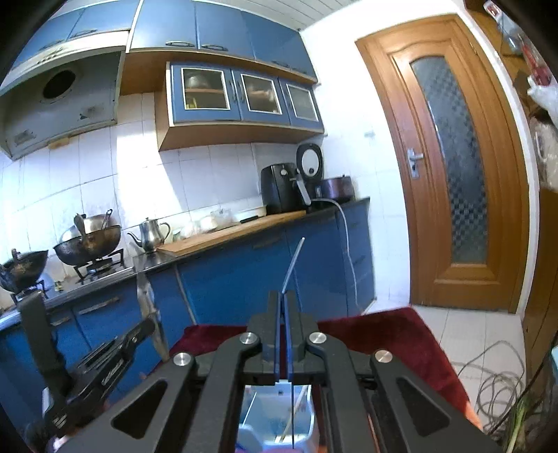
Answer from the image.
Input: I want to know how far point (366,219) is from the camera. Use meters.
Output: 1.377 m
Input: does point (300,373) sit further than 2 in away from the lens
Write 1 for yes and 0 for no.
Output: 1
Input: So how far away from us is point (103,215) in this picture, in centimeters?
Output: 56.7 cm
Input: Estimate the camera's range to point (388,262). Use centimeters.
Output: 136.6 cm
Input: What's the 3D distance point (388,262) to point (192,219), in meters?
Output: 1.303 m
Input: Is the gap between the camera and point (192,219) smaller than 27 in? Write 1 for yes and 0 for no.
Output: 0
